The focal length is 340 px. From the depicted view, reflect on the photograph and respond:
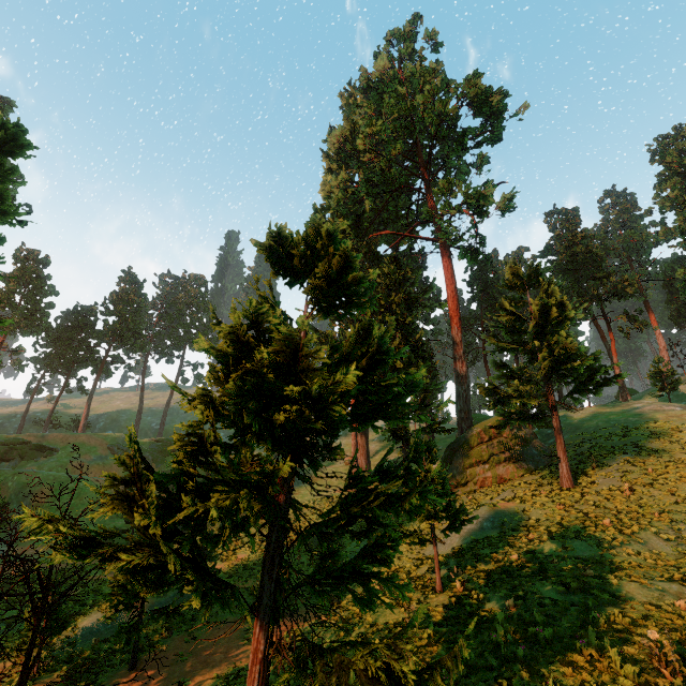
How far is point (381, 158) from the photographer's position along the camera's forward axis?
137ft

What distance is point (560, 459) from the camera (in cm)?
2242

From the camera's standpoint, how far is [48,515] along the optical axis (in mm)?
4516

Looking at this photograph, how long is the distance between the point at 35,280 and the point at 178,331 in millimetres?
25201

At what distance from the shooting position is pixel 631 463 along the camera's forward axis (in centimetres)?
2281

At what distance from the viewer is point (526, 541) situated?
15680 millimetres

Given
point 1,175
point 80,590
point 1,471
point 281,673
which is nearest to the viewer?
point 281,673

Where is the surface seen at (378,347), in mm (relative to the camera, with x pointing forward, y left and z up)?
(5992, -627, -84)

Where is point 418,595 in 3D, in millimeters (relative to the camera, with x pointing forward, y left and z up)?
(14609, -3219, -10752)

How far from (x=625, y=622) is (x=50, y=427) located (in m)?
80.8

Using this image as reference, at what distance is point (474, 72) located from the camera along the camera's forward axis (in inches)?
1331

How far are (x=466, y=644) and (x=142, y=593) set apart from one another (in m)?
4.75

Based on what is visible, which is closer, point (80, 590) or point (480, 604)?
point (480, 604)

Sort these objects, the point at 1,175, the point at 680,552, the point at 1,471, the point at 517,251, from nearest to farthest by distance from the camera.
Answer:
the point at 680,552 < the point at 1,175 < the point at 1,471 < the point at 517,251

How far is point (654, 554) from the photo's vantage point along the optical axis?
13875 mm

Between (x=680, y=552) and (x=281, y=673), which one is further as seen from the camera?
(x=680, y=552)

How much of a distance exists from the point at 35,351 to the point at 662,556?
83.8m

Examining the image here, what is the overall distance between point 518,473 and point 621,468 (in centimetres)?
756

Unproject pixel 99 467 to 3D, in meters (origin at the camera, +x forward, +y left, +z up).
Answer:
(47.53, 33.79, -17.30)

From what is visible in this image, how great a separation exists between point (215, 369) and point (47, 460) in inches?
2231

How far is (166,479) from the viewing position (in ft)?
16.0

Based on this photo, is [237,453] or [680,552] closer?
[237,453]

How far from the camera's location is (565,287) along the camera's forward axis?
4644 cm
